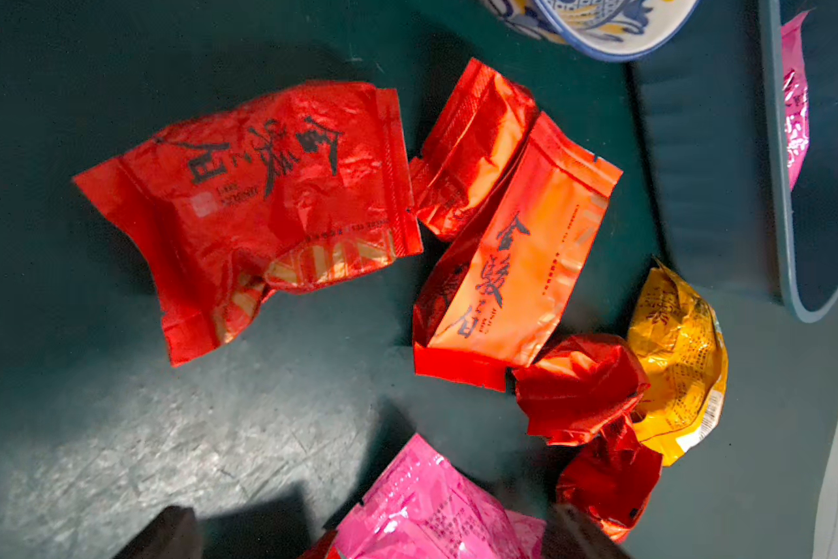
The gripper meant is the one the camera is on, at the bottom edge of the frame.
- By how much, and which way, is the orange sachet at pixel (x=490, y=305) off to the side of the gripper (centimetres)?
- Right by 4.3 centimetres
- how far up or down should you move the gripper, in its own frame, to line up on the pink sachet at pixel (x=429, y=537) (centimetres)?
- Down by 7.2 centimetres
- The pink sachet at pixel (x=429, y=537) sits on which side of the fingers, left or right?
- Right
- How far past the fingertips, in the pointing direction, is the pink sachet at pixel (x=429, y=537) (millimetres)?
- 51 millimetres
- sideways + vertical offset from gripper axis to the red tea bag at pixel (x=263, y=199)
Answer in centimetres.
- Left by 3.0 centimetres, up by 5.5 centimetres
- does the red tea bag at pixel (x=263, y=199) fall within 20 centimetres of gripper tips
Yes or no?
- Yes
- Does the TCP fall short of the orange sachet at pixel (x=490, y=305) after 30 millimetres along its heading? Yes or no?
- Yes
